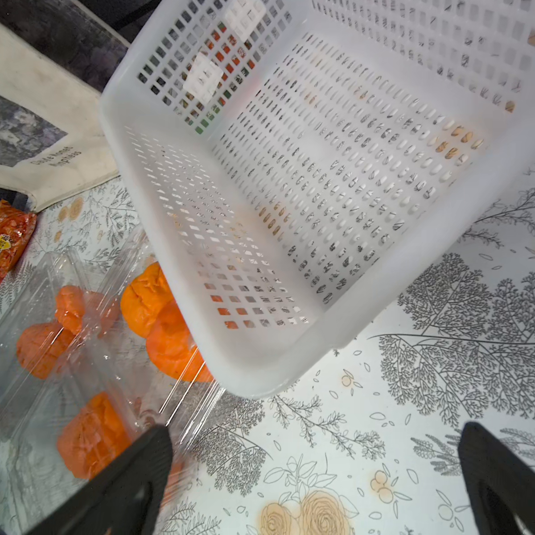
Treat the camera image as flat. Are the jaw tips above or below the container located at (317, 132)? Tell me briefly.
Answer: The jaw tips appear below the container located at (317, 132) in the camera image.
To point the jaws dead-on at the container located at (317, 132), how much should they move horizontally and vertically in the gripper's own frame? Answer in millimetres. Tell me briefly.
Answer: You'd move 4 mm right and 68 mm up.
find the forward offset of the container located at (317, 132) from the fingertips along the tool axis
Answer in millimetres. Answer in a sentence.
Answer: Projected onto the approach axis, the distance from the fingertips to the container located at (317, 132) comes to 267 mm.
